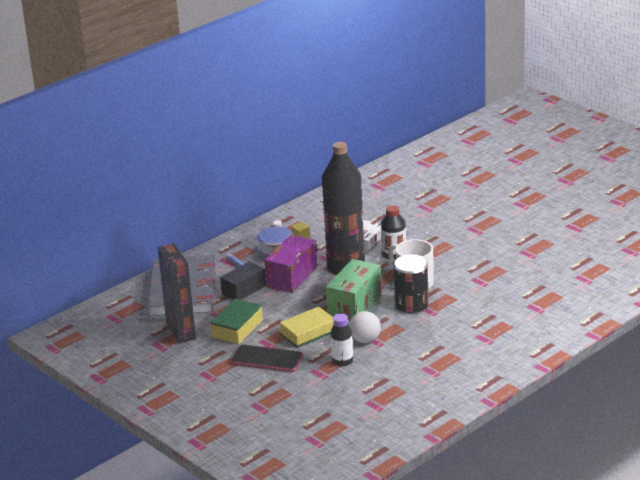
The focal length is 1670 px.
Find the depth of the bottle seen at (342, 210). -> 12.2 feet.
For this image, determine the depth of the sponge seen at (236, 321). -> Roughly 11.7 feet from the viewpoint.
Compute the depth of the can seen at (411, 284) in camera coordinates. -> I'd say 11.8 feet.
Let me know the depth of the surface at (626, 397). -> Roughly 14.3 feet from the viewpoint.
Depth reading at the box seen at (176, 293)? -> It's roughly 11.6 feet from the lens.
